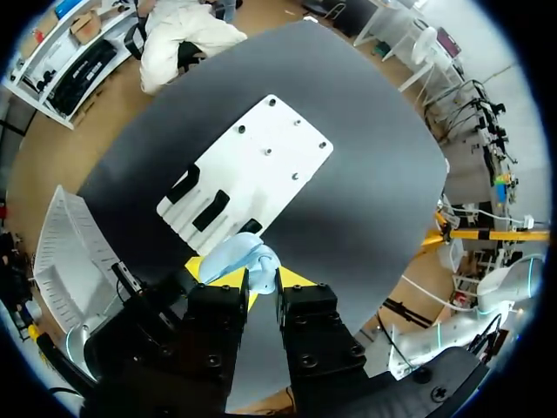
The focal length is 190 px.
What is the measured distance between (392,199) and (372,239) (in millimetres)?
100

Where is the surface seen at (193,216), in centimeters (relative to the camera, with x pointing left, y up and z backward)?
(11.9, -2.1, -27.7)

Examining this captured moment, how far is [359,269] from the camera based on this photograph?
316 mm

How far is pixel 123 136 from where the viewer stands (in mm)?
272

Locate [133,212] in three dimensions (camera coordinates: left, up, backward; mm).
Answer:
(244, -16, -269)

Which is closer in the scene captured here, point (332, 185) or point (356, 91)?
point (332, 185)

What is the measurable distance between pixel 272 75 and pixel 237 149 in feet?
0.626

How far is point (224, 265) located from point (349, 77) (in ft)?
1.583

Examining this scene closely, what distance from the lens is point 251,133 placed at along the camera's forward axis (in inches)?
11.75

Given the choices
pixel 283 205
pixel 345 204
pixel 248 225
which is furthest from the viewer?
pixel 345 204

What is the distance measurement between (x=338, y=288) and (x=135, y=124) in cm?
52.1

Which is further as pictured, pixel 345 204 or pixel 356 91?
pixel 356 91

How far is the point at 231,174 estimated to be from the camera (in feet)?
0.951

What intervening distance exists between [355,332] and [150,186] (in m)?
0.520

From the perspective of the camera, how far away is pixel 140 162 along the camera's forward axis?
0.276 metres

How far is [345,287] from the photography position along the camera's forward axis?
31.0 centimetres

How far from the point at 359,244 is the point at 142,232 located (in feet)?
1.317

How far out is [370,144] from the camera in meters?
0.337

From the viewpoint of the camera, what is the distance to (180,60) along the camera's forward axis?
2.618 ft

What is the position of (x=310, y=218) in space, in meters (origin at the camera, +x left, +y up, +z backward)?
(-0.071, -0.026, -0.308)

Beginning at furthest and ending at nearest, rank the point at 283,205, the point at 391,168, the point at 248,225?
the point at 391,168 > the point at 283,205 > the point at 248,225

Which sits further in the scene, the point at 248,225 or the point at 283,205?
the point at 283,205

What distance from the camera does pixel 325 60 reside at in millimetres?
344
